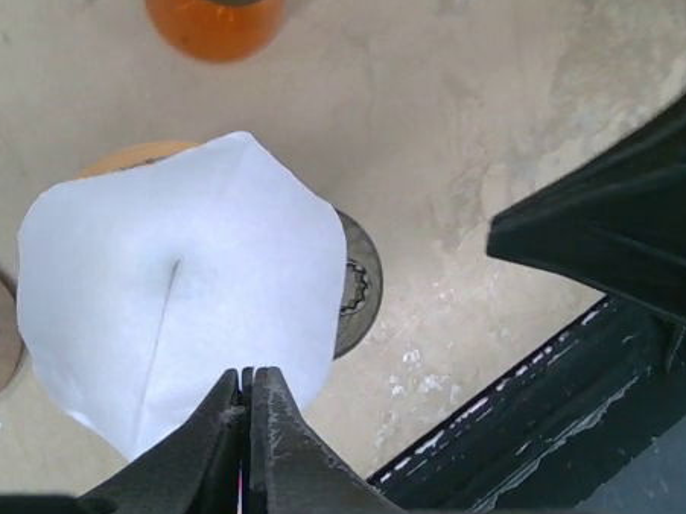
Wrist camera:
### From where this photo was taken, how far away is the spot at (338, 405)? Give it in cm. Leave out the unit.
44.8

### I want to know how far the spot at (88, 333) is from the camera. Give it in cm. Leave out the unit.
18.7

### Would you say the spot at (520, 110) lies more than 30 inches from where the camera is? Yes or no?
no

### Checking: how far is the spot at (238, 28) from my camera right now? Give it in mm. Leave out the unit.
383

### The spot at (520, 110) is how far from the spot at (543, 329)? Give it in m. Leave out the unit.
0.163

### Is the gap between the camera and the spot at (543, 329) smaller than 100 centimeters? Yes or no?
yes

